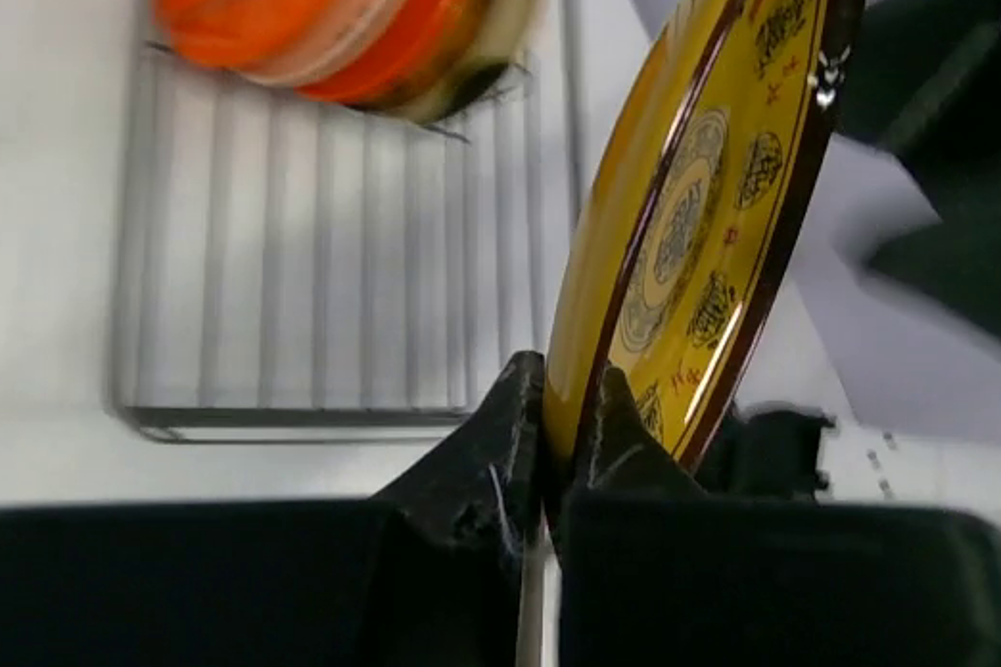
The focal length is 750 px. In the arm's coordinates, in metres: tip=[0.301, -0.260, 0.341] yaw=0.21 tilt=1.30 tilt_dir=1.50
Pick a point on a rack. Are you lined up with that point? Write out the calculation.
Rack: pixel (332, 305)
Going straight down, the gripper lands at: (139, 461)
Gap right in the image ≈ 0.086 m
Gap up in the image ≈ 0.098 m
Image right, in the arm's axes = (cos(yaw), sin(yaw)) = (cos(0.21), sin(0.21)) = (0.978, 0.208)
Image up, in the arm's axes = (-sin(yaw), cos(yaw)) = (-0.208, 0.978)
Move = gap right × image right + gap up × image up = 0.086 × (0.978, 0.208) + 0.098 × (-0.208, 0.978) = (0.064, 0.114) m
Target = tip + move = (0.301, -0.260) + (0.064, 0.114) = (0.365, -0.146) m
Distance to move = √(0.064² + 0.114²) = 0.131 m
Lined up (within 0.02 m)? 0.131 ≥ 0.02, so no
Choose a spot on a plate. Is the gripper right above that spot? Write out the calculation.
Plate: pixel (725, 190)
Going straight down, the gripper lands at: (139, 461)
Gap right in the image ≈ 0.049 m
Gap up in the image ≈ 0.056 m
Image right, in the arm's axes = (cos(yaw), sin(yaw)) = (cos(0.21), sin(0.21)) = (0.978, 0.208)
Image up, in the arm's axes = (-sin(yaw), cos(yaw)) = (-0.208, 0.978)
Move = gap right × image right + gap up × image up = 0.049 × (0.978, 0.208) + 0.056 × (-0.208, 0.978) = (0.036, 0.065) m
Target = tip + move = (0.301, -0.260) + (0.036, 0.065) = (0.337, -0.195) m
Distance to move = √(0.036² + 0.065²) = 0.074 m
Lined up (within 0.02 m)? 0.074 ≥ 0.02, so no
